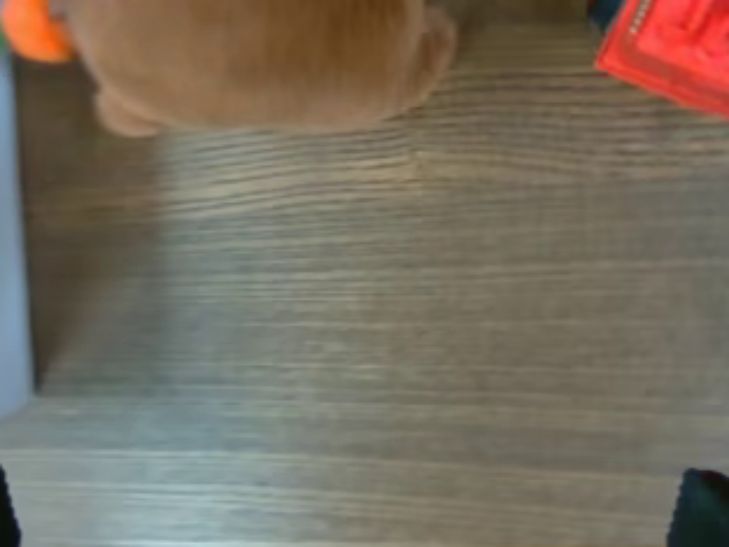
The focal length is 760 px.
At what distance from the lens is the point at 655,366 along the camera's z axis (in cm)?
23.8

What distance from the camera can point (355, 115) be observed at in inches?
7.42

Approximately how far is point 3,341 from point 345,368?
0.118 metres

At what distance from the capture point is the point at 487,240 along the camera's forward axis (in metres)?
0.239

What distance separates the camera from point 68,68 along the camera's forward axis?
25.3cm

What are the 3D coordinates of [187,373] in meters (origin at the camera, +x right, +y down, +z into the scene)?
(-0.063, 0.035, 0.267)

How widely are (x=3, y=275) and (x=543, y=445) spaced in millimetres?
191

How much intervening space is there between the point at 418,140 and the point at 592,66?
2.23 inches

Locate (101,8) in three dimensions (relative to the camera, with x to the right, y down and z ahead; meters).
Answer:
(-0.060, -0.060, 0.166)

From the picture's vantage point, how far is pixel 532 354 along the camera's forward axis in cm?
24.4

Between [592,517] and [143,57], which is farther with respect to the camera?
[592,517]

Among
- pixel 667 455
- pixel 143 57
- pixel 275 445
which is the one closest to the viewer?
pixel 143 57

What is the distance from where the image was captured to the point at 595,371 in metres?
0.242

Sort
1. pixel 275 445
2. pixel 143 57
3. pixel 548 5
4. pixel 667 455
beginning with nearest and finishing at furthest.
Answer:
pixel 143 57
pixel 548 5
pixel 667 455
pixel 275 445

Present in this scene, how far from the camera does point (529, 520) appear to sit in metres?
0.255

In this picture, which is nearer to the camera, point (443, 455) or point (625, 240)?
point (625, 240)

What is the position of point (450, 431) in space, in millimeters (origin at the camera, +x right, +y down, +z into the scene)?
(28, 52, 254)

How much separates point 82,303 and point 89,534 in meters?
0.090

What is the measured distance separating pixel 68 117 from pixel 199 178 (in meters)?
0.052

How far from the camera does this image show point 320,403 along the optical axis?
261mm

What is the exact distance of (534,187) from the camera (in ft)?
0.767

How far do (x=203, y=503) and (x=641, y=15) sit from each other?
215mm
